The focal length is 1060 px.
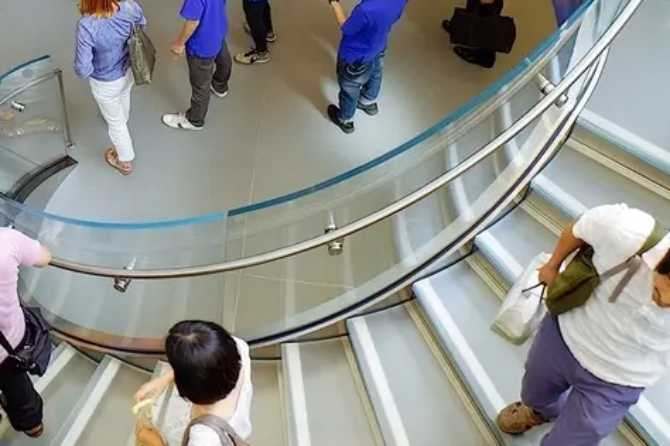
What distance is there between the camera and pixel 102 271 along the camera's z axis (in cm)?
470

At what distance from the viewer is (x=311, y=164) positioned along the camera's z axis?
248 inches

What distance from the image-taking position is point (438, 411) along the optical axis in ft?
14.9

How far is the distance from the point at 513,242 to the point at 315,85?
2.26 metres

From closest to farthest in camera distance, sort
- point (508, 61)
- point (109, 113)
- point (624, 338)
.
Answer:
1. point (624, 338)
2. point (109, 113)
3. point (508, 61)

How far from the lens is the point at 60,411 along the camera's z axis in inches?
198

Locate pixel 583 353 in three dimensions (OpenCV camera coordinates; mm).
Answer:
(800, 419, 3578)

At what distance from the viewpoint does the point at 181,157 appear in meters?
6.25

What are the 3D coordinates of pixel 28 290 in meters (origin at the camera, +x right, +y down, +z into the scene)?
(-1.48, 0.33, 5.10)

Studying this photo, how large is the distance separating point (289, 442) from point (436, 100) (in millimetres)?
2713

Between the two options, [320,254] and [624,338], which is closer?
[624,338]

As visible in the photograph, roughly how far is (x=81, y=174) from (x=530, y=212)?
2.65 meters

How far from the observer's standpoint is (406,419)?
15.0ft

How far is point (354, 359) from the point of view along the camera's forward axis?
5.04m

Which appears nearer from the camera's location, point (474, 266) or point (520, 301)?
point (520, 301)

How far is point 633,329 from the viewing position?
3.40 meters

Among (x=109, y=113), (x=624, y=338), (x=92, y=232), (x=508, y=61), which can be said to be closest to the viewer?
(x=624, y=338)

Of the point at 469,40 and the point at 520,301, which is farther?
the point at 469,40

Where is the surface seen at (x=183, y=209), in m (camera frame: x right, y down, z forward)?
(-0.87, -0.08, 6.02)

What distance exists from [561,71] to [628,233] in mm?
1193

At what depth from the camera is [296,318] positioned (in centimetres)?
516

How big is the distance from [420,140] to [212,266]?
106 cm

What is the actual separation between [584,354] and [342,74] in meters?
2.89
